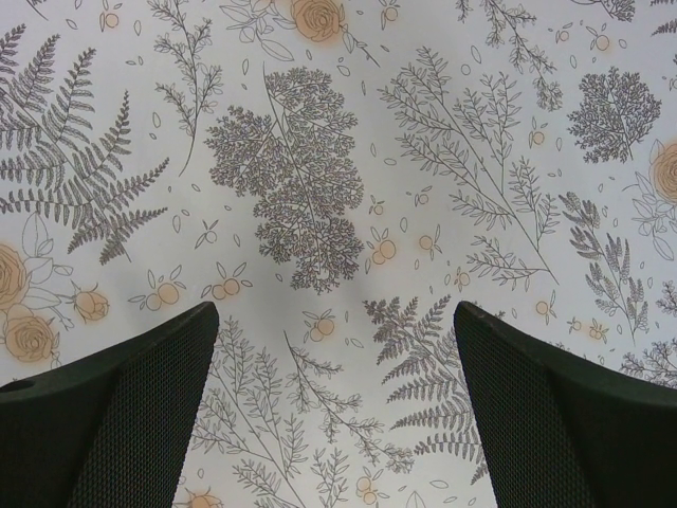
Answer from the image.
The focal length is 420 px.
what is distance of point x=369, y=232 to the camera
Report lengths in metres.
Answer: 0.252 metres
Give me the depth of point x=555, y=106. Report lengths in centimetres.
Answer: 25.7 centimetres
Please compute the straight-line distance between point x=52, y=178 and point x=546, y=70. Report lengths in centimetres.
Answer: 30.0 centimetres
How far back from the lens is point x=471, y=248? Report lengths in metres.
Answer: 0.258 metres
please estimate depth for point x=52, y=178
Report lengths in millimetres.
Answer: 232 millimetres
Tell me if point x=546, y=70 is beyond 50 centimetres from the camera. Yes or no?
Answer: no
